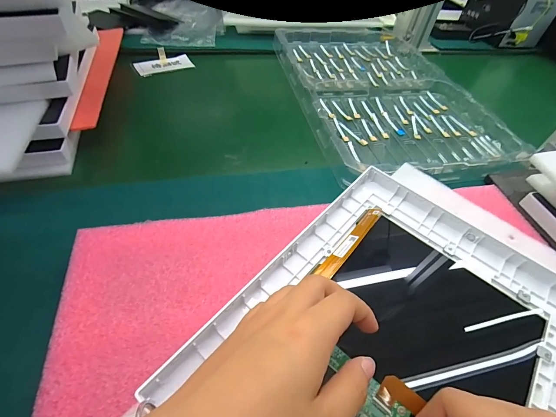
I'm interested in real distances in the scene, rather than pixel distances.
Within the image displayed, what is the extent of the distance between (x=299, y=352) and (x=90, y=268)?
0.22 m

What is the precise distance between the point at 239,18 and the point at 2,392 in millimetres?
728

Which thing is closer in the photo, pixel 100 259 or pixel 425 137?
pixel 100 259

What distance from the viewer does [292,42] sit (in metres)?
0.65

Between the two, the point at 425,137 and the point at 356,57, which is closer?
the point at 425,137

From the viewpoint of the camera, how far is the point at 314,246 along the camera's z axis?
282 mm

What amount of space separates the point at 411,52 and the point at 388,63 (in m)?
0.08

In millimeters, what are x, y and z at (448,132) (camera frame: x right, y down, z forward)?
(283, -126, 486)

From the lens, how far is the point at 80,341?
226 millimetres

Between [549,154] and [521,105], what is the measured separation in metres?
0.67

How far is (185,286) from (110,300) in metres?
0.06

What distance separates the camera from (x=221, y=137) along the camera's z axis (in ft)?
2.81

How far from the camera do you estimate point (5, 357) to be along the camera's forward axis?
0.27 meters

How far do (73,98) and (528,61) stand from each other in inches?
42.22

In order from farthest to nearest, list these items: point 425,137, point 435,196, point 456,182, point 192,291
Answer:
point 425,137, point 456,182, point 435,196, point 192,291

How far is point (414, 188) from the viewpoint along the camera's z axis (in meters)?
0.35

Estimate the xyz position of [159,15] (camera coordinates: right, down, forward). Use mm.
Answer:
(-255, -415, 631)

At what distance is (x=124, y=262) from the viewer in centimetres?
27.2

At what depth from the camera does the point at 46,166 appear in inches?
12.93

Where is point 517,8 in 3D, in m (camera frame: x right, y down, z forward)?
(0.568, -0.475, 0.696)

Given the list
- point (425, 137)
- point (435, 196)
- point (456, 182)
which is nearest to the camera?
point (435, 196)

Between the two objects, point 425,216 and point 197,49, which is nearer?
point 425,216

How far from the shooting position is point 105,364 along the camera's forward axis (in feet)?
0.71
